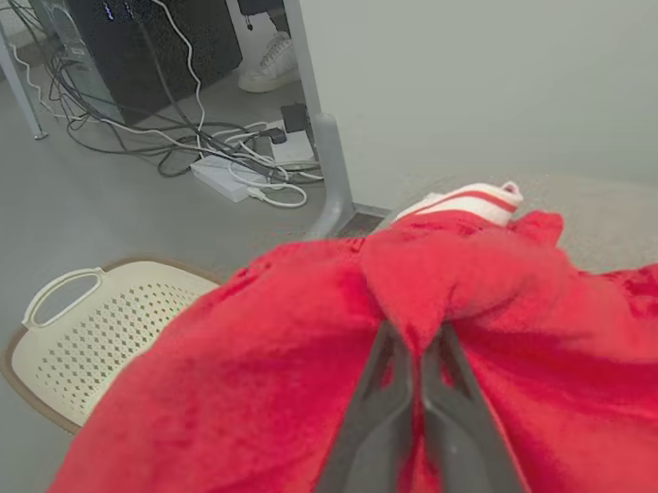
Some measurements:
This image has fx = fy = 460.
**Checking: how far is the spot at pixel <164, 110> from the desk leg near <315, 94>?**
approx 33.3 in

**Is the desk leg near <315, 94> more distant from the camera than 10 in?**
Yes

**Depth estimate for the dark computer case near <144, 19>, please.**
About 53.6 in from the camera.

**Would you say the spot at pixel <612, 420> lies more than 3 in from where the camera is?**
Yes

